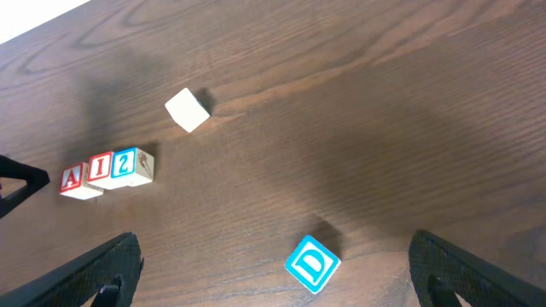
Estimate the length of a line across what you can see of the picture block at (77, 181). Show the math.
Real size ≈ 3.9 cm
Edges: (72, 165), (83, 198)
Apparent size = sqrt((83 - 72)^2 + (198 - 165)^2) = 35 px
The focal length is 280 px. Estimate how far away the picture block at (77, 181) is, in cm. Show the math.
Distance from the camera = focal length * real size / apparent size = 280 * 3.9 / 35 = 31.2 cm
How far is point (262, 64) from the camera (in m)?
0.320
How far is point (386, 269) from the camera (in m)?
0.211
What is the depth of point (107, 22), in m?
0.438
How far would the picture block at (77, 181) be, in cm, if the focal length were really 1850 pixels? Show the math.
Distance from the camera = focal length * real size / apparent size = 1850 * 3.9 / 35 = 206.1 cm
